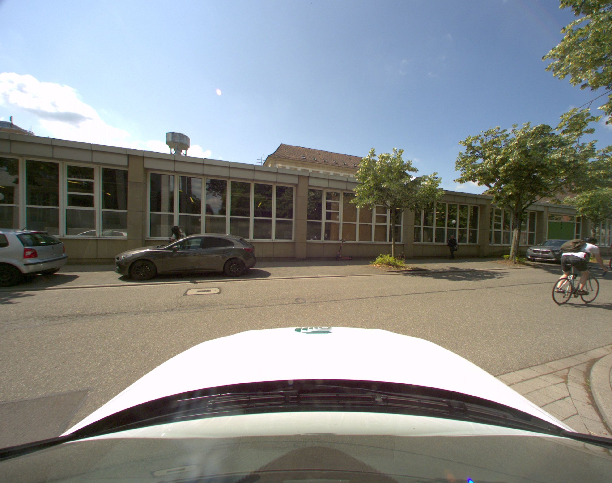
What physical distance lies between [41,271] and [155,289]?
3358 millimetres

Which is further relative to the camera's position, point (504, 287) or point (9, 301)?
point (504, 287)

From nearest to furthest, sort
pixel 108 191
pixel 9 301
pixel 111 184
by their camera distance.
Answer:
pixel 9 301 → pixel 111 184 → pixel 108 191

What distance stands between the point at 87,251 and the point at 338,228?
12.0m

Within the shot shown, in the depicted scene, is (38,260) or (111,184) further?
(111,184)

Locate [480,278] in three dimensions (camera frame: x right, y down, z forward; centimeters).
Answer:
(686, 153, 925)

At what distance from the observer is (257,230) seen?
1250 centimetres

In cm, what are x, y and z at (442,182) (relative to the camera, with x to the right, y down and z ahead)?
(671, -291, 1165)

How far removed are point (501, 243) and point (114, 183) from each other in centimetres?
2685

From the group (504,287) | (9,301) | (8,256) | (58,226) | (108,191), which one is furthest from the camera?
(108,191)

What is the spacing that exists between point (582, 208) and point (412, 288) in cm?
2079

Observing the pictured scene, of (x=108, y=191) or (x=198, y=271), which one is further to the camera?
(x=108, y=191)

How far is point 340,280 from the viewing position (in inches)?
326

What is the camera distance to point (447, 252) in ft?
55.5

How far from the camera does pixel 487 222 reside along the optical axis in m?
17.8

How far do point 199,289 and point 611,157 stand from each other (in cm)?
1862

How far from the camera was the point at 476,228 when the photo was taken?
18606mm

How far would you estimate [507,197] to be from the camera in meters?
12.4

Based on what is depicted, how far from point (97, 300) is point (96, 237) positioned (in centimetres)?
679

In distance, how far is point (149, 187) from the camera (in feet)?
34.5

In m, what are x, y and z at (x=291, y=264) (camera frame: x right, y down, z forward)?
(-0.95, 1.20, 11.29)

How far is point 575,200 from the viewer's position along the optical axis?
18096 mm

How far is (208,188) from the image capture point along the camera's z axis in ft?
40.6
